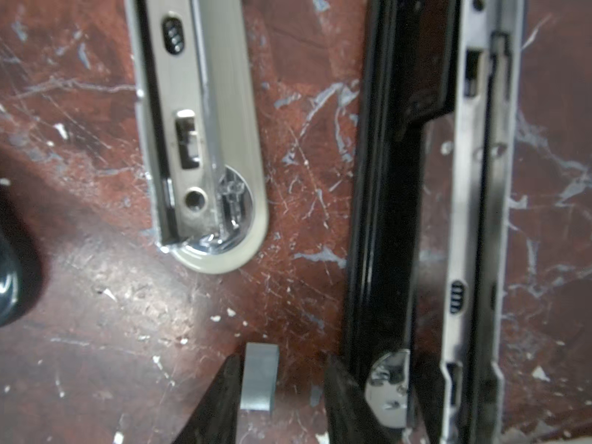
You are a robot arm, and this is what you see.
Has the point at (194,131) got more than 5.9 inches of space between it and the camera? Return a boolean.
false
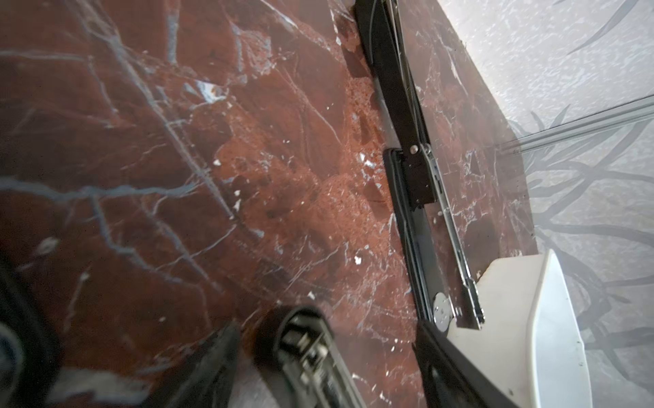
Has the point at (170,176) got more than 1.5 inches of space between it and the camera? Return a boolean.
true
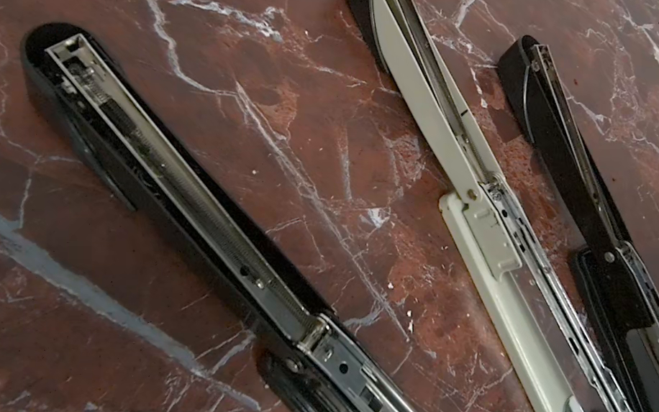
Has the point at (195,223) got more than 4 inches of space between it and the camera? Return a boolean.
true
